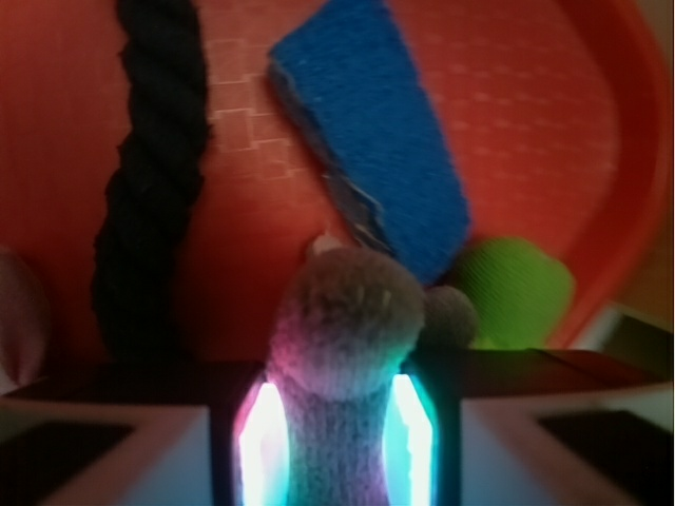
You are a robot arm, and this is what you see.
<question>Which is further off, pixel (123, 25) or pixel (521, 199)?</question>
<answer>Pixel (521, 199)</answer>
<question>Please tell me the depth of pixel (514, 274) as seen from the camera. Give it in centimetres. Round it.</question>
<answer>About 10cm</answer>
<question>Is the camera more than 20cm away from pixel (263, 278)?</question>
<answer>No</answer>
<question>what is distance of pixel (592, 257) to the camera
Give it in centimetres. Round it.</question>
<answer>About 13cm</answer>
<question>How far off is pixel (77, 44) from whoever took this picture in centimetres? Round it.</question>
<answer>About 8cm</answer>
